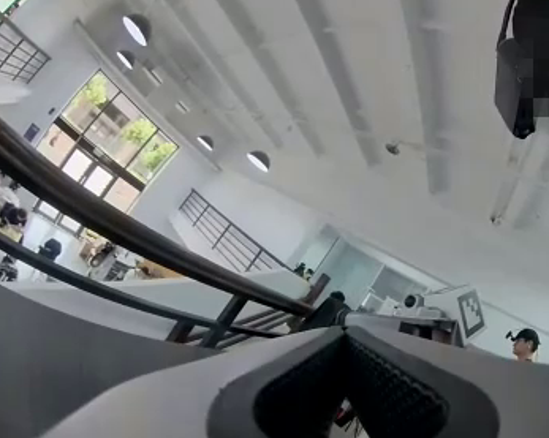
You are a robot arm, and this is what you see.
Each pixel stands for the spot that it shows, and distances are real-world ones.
**Question:** dist the point at (282, 49) to the point at (431, 171)?
**Answer:** approx. 2.48m

**Question:** How much more remote from the camera is the point at (230, 68) than the point at (424, 16)?
**Answer:** approx. 2.33m

**Question:** If I'm looking through this camera, how far away is the point at (440, 40)?
**Answer:** approx. 1.31m

**Question:** Check which of the point at (380, 190) and the point at (475, 138) is farther from the camera.
**Answer:** the point at (380, 190)

**Question:** Where along the depth axis is the point at (431, 171), counting from the camera?
**Answer:** approx. 2.54m

**Question:** Please estimate how far the point at (424, 16) lies from the point at (230, 68).
**Answer:** approx. 3.09m

